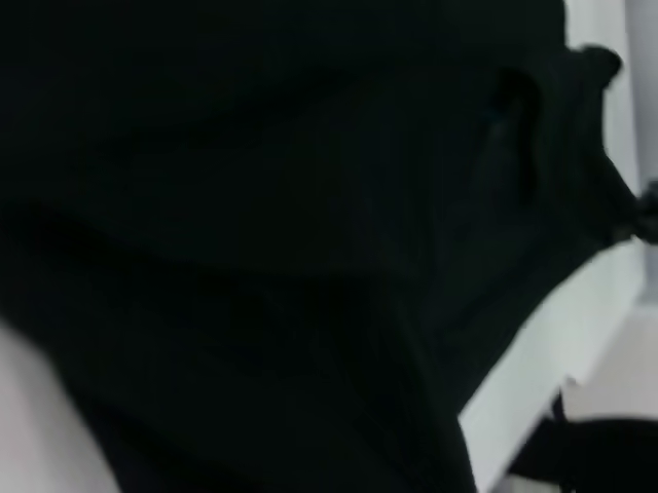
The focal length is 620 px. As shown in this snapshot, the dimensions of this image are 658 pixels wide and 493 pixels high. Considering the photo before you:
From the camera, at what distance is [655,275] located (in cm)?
81.1

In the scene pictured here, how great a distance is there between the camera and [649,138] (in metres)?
0.813

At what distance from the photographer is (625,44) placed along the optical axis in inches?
30.52

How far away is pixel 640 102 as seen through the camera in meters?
0.807

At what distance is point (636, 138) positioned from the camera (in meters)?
0.812
